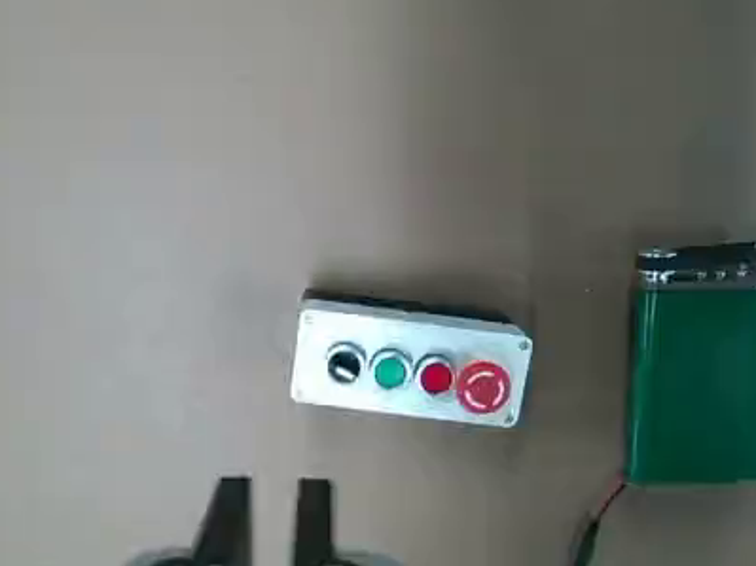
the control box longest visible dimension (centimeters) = 17.2
